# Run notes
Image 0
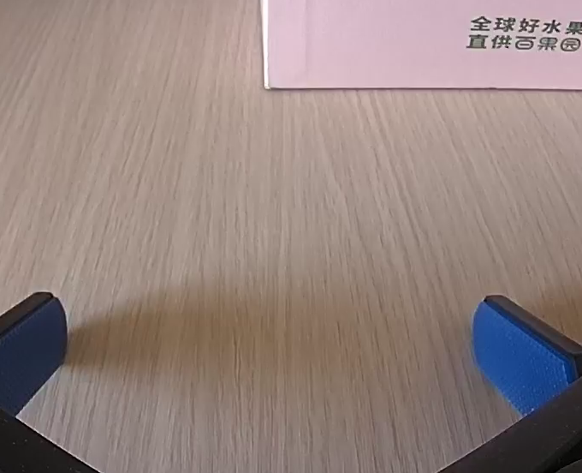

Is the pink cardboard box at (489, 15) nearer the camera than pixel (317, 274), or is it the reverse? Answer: pixel (317, 274)
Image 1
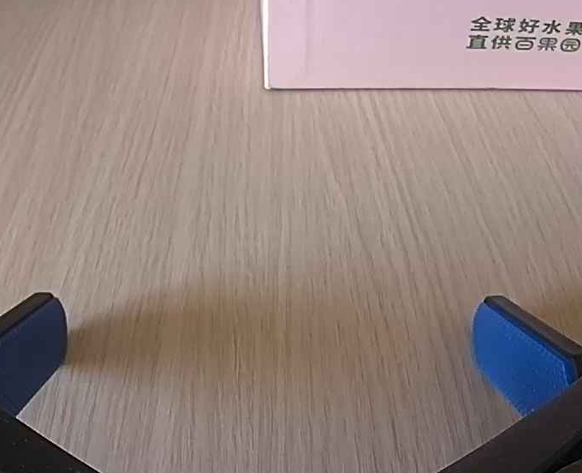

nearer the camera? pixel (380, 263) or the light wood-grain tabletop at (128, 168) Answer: pixel (380, 263)
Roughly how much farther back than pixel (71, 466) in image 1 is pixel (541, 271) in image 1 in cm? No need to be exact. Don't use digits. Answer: ten centimetres
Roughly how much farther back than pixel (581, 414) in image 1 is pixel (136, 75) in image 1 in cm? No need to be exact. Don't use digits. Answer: sixteen centimetres
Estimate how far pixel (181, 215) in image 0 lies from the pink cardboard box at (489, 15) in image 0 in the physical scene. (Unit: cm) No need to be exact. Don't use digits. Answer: thirteen centimetres
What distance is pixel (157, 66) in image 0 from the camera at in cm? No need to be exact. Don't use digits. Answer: twenty-five centimetres
